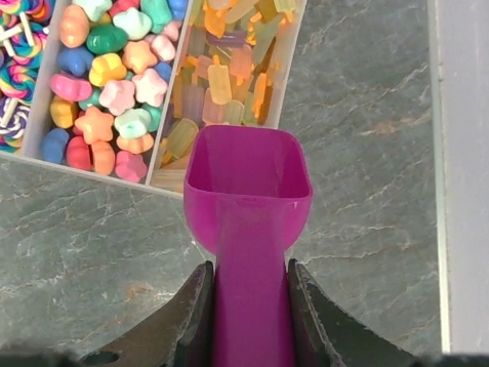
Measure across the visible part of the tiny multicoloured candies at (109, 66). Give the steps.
Physical span ≈ 6.7 cm
Edge pixels: (59, 55), (168, 80)
Span in pixels = sqrt((168 - 59)^2 + (80 - 55)^2) = 112 px
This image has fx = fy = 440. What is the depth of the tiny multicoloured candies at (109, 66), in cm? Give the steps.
Depth = focal length * physical span / span in pixels = 440 * 6.7 / 112 = 26.3 cm
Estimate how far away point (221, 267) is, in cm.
13.1
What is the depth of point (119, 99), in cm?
27.9
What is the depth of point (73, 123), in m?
0.288
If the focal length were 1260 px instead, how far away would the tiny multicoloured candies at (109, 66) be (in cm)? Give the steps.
Depth = focal length * physical span / span in pixels = 1260 * 6.7 / 112 = 75.4 cm
